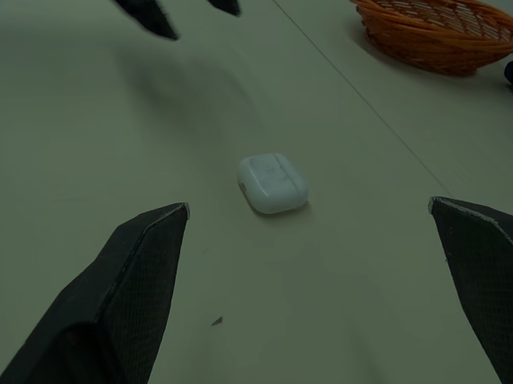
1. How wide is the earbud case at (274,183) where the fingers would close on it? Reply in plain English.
The earbud case at (274,183): about 0.044 meters.
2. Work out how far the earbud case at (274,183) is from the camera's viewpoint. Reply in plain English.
Looks like 0.244 meters.
